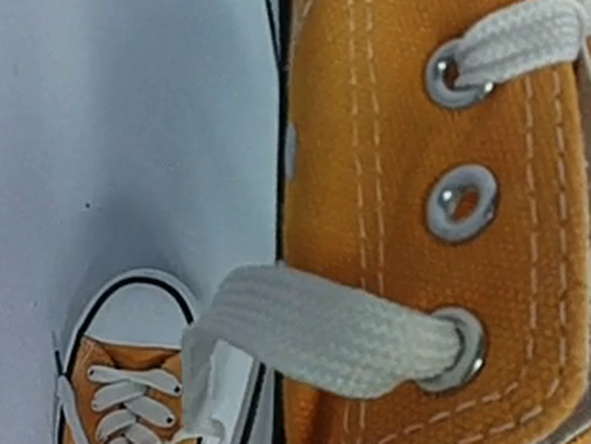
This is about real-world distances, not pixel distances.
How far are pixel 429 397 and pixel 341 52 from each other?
0.04 m

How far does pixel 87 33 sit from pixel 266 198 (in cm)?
18.5

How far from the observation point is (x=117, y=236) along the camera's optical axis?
0.41 meters

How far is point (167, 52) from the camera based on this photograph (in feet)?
1.48

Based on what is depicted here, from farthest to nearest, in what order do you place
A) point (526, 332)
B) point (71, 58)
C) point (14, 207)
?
point (71, 58), point (14, 207), point (526, 332)

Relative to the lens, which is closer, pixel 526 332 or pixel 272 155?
pixel 526 332

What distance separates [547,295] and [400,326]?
0.60 inches

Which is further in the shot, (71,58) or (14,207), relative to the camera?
(71,58)

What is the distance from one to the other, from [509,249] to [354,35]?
0.03 metres

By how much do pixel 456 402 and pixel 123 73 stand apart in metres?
0.42

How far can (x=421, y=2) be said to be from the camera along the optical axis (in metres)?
0.08

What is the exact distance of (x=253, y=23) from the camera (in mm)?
462

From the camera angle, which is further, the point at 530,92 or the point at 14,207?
the point at 14,207

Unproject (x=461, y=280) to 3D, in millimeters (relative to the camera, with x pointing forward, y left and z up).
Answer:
(67, -18, -6)

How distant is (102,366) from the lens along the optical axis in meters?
0.33

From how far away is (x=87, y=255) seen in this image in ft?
1.31

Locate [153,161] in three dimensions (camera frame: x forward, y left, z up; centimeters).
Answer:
(42.3, 9.4, 3.9)

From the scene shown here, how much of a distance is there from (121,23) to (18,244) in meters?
0.18

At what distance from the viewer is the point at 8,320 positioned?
0.38 meters

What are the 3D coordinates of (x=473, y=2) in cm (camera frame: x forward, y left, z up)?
(7.5, -2.2, 2.7)

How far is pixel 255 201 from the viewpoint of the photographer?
16.46 inches

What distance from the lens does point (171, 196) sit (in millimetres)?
416

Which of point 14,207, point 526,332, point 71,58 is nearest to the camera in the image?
point 526,332
